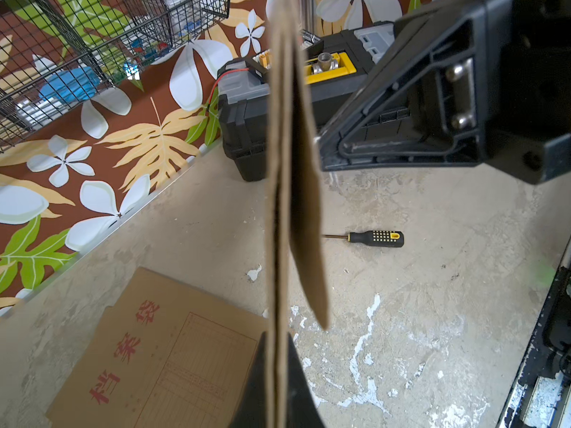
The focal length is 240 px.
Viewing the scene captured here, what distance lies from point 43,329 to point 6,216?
0.689 ft

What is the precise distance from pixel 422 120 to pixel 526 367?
414 mm

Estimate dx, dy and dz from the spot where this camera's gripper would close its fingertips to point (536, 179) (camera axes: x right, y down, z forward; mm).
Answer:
(104, -62, 4)

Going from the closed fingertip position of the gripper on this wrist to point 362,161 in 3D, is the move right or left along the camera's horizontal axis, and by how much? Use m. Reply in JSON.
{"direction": "right", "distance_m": 0.044}

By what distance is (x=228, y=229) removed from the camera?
1.673 feet

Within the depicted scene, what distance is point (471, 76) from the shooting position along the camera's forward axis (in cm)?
10.0

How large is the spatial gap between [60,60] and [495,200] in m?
0.804

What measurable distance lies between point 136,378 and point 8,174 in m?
0.394

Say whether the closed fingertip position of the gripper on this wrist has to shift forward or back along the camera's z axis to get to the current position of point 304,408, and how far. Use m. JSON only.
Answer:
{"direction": "back", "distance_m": 0.034}

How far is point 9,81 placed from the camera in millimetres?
346

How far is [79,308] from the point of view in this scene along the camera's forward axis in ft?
1.512

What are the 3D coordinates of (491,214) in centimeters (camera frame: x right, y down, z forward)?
(38.3, 0.1, 45.7)

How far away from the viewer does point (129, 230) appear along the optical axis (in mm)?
542

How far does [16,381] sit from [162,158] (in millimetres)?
476

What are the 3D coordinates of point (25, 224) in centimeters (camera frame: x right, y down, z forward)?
(-50.6, 1.8, 45.0)

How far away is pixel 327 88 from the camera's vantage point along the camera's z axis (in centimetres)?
42.2

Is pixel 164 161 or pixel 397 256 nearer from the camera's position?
pixel 397 256

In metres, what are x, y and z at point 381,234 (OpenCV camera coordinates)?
(0.171, 0.035, 0.435)

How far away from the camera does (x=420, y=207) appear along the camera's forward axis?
482 millimetres

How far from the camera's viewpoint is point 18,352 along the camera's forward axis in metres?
0.433

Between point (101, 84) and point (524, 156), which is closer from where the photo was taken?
point (524, 156)

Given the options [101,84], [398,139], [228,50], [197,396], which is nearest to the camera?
[398,139]

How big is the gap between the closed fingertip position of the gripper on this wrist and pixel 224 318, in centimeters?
35.3

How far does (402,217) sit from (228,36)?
1.833ft

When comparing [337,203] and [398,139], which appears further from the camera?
[337,203]

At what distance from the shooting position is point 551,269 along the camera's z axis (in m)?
0.400

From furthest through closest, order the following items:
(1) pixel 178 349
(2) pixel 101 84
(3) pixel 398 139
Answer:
(1) pixel 178 349, (2) pixel 101 84, (3) pixel 398 139
